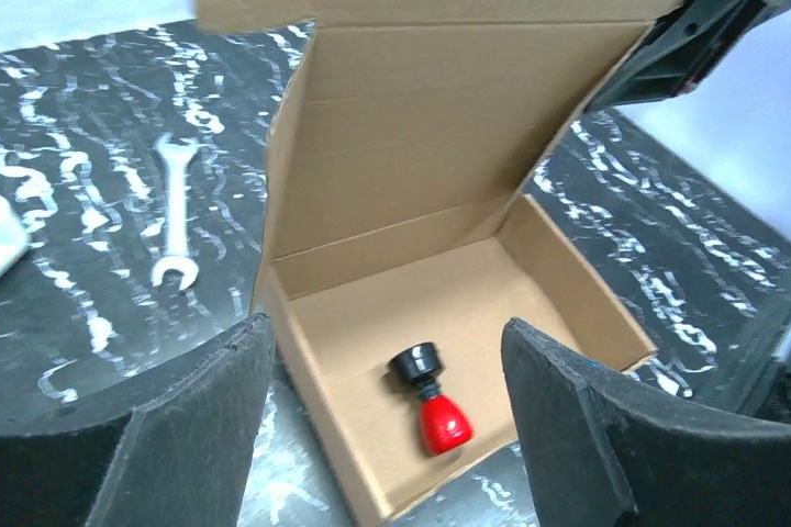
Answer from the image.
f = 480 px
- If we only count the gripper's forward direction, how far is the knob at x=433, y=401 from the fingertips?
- 66 mm.
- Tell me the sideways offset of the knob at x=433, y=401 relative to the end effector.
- Right: 32 mm.
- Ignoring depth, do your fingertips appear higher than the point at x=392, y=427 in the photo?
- Yes.
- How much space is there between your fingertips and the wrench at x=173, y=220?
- 335 mm.
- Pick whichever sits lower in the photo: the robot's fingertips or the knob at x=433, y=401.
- The knob at x=433, y=401.
